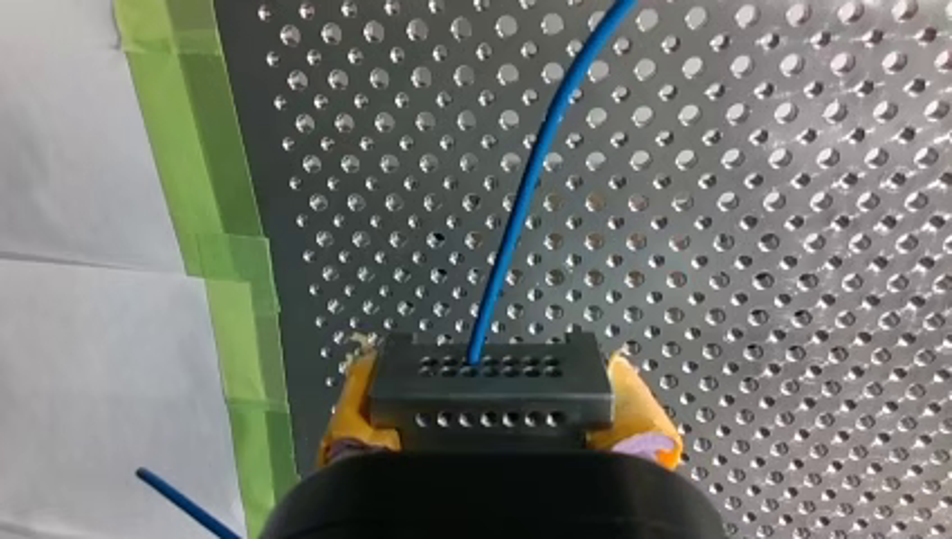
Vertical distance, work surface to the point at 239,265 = 0.0 centimetres
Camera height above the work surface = 29.9 centimetres
